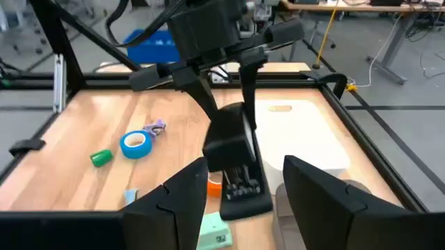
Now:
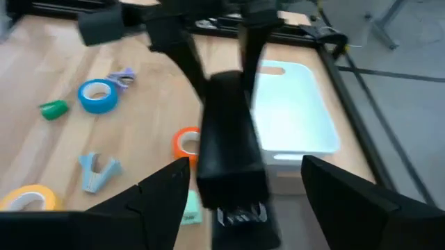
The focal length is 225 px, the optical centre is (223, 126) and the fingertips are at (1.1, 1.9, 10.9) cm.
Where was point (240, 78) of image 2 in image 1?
[242, 105]
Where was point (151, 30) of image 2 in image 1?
[175, 76]
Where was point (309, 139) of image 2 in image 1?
[320, 160]
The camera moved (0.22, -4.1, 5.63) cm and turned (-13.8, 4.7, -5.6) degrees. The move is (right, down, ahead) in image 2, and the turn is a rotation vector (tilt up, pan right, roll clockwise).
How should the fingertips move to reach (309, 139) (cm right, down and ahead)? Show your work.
In image 1: (320, 160)
Lens distortion: small
Corrected for the turn = (320, 160) rotated by (13.8, -4.7, 5.6) degrees = (297, 113)
Parallax in y = 113 - 139 = -26 px
Pixels from centre = 113 - 126 = -13 px
Depth = (focal length * move down - pixels from centre * move ahead) / parallax = (225 * (-4.1) - (-13) * 5.63) / (-26) = (-922.5 - (-73.19)) / (-26) = -849.31 / (-26) = 32.7 cm
Right of the camera = (x - centre x) * depth / focal length = (309 - 223) * 32.7 / 225 = 12.5 cm
Down from the camera = (y - centre y) * depth / focal length = (139 - 126) * 32.7 / 225 = 1.9 cm
Offset = (right, down, depth) - fingertips = (12.5, 1.9, 32.7) - (1.1, 1.9, 10.9) = (11.4, 0.0, 21.8) cm
Is that point where the fingertips would close? no
